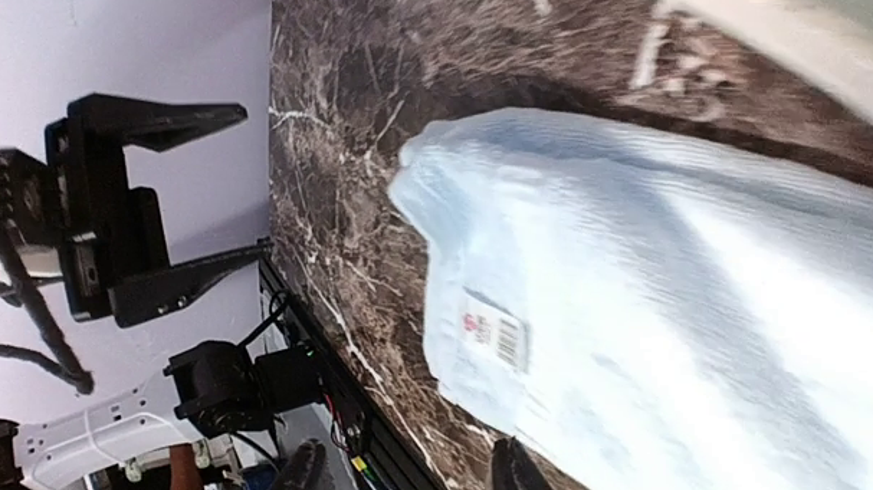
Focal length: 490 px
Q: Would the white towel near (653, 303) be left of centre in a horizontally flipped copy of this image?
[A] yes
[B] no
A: A
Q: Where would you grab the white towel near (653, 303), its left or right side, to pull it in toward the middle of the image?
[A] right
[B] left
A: B
